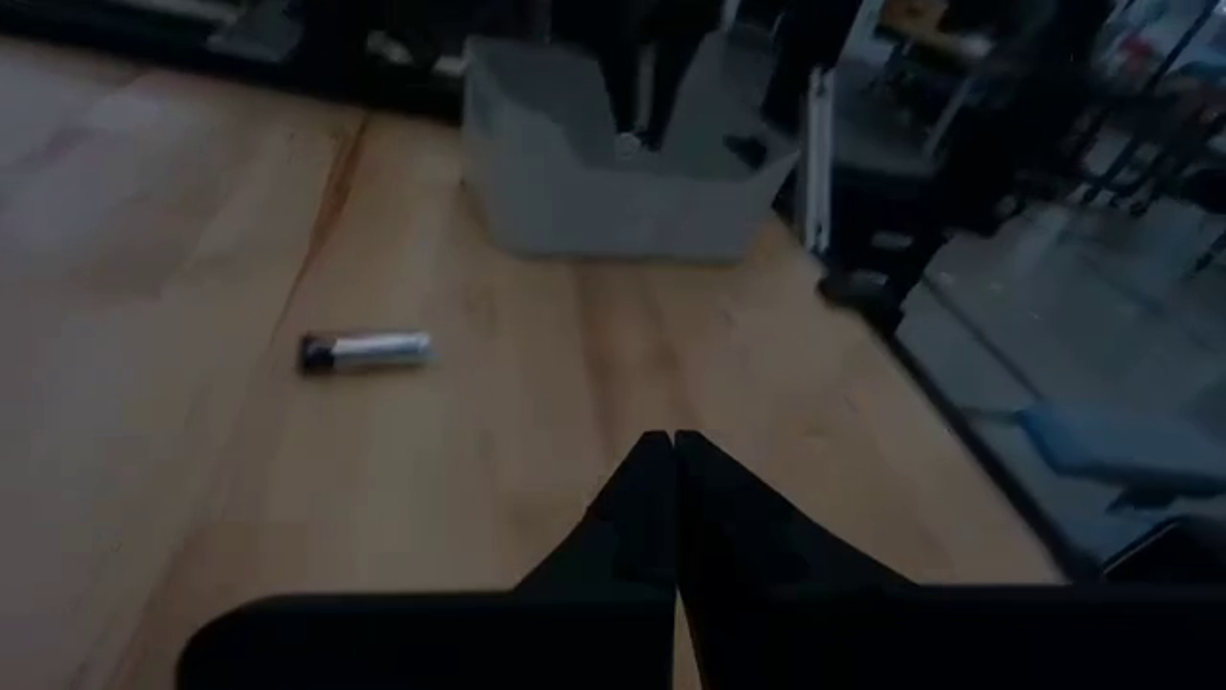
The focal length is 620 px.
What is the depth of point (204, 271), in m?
0.27
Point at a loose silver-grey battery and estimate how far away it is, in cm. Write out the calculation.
Pixel: (368, 353)
Edge pixels: (297, 354), (429, 350)
Span in pixels = √((429 − 297)² + (354 − 350)²) = 132 px
True span ≈ 4.9 cm
Depth = focal length × true span / span in pixels = 620 × 4.9 / 132 = 23.0 cm
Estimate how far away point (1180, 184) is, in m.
4.05
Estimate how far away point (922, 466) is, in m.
0.30
